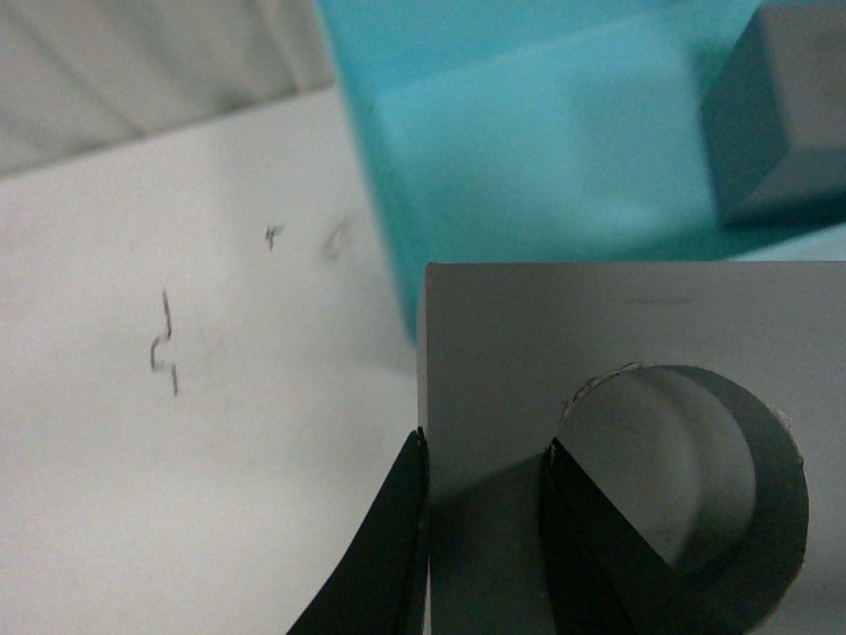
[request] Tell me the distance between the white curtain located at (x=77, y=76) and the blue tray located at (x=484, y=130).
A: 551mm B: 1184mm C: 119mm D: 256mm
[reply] D
